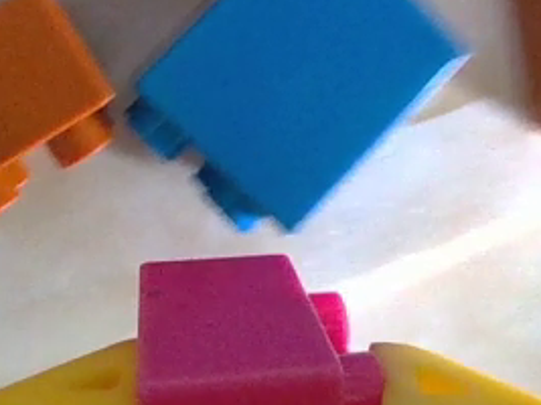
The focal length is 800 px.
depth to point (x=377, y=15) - 4.5 inches.
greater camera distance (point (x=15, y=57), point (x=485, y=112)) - Point (x=485, y=112).
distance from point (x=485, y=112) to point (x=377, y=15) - 1.9 inches.
